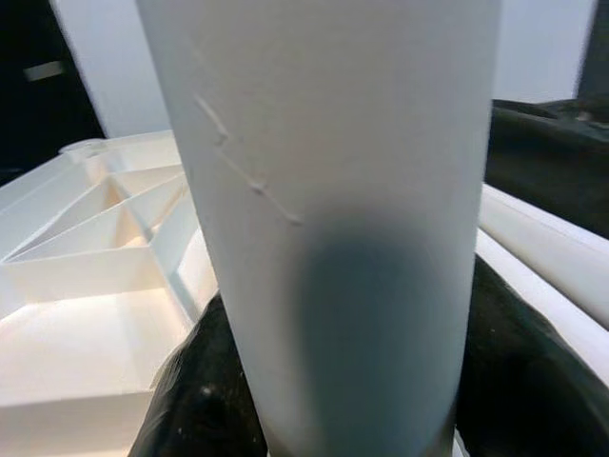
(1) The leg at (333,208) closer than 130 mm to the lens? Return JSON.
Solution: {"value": true}
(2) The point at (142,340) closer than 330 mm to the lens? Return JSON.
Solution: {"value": true}
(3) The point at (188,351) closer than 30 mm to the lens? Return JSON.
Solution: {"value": false}
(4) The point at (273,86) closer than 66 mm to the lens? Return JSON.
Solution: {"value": true}
